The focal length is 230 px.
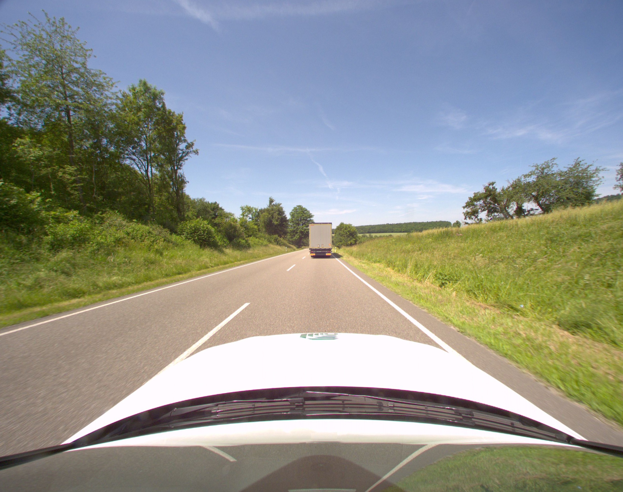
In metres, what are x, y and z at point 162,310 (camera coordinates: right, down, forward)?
(-3.68, 1.57, 5.58)

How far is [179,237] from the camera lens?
20613mm

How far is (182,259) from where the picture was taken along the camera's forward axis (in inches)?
682

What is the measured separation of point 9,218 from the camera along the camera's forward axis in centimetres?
1007

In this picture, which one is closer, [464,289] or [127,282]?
[464,289]

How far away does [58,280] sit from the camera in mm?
7619

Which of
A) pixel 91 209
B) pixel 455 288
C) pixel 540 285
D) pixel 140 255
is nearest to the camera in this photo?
pixel 540 285

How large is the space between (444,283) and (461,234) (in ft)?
32.2

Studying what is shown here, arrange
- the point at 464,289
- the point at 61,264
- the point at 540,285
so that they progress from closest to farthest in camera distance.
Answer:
the point at 540,285 < the point at 464,289 < the point at 61,264

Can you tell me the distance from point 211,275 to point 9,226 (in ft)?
27.9

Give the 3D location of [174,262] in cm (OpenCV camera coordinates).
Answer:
(-832, 107, 1375)

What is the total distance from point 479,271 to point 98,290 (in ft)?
41.3

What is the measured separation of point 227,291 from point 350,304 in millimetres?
4251

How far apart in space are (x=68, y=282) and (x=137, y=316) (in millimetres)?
5107

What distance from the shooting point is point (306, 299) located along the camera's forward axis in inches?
256

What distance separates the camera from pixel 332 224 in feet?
82.1

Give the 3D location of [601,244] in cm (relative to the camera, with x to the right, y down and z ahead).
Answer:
(827, -1, 676)

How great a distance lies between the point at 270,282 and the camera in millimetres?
9609

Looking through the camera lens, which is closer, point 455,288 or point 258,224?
point 455,288

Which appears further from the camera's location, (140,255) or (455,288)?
(140,255)

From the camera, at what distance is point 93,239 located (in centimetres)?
1255

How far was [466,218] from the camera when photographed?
41.5m

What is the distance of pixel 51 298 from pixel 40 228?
7233 mm
